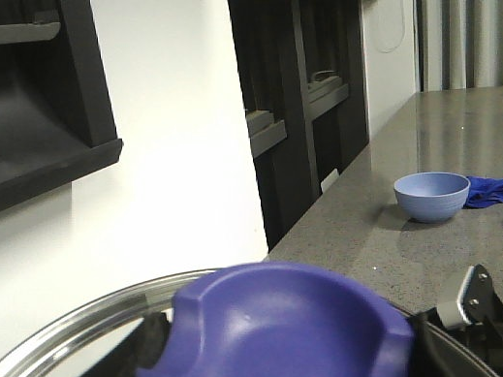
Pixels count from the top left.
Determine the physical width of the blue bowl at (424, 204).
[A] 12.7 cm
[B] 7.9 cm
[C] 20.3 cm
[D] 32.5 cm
[A]
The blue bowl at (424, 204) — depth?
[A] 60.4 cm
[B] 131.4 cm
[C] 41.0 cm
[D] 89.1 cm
[D]
